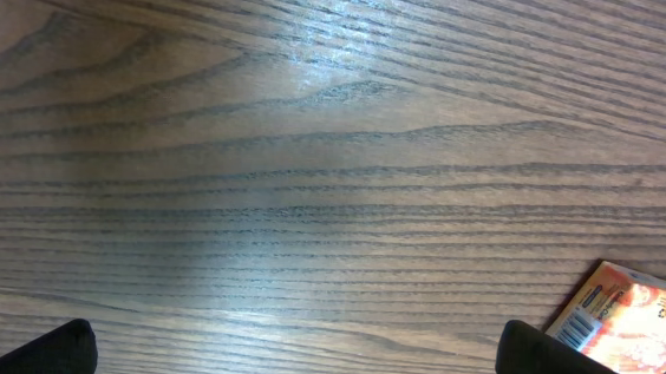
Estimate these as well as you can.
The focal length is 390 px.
Ignoring sideways offset, the small orange box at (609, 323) is ahead of the fingertips along the gripper's pointing direction by 77 millimeters.
To line up with the small orange box, the gripper must shift right.
